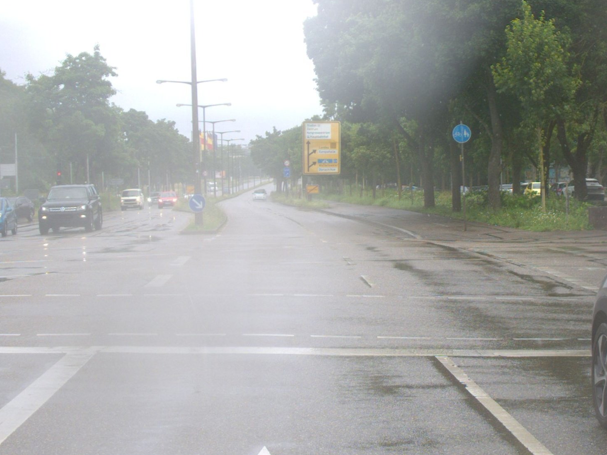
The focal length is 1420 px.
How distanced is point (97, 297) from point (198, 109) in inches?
1117

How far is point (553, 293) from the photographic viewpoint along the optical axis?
837 inches

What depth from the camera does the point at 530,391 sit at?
11.2 m

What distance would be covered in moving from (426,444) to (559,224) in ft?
119

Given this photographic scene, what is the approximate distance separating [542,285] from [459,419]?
12992 mm

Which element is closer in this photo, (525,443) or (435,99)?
(525,443)

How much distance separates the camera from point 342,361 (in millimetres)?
12758

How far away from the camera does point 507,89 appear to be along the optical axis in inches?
2159

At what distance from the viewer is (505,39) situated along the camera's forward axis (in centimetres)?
5128

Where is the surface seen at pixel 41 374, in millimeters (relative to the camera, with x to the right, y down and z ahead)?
(-2159, 1200, 11689)

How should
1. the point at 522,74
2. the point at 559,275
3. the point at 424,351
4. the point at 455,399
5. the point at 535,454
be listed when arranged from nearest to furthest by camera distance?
the point at 535,454 → the point at 455,399 → the point at 424,351 → the point at 559,275 → the point at 522,74

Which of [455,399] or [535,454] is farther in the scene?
[455,399]

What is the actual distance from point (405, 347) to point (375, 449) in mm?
5652

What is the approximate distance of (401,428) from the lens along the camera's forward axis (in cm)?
924

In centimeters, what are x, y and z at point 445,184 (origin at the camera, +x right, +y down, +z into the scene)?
(748, -224, 7493)

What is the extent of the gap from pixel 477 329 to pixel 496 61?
37214 millimetres

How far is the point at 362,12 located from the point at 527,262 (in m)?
46.2

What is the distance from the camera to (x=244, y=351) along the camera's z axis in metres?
13.5

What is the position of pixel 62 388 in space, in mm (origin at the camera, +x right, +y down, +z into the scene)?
(-1856, 1233, 10947)

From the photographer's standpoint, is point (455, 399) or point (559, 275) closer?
point (455, 399)

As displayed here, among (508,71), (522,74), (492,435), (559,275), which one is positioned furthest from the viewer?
(508,71)

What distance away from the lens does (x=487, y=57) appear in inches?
2109

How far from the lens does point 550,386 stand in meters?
11.4
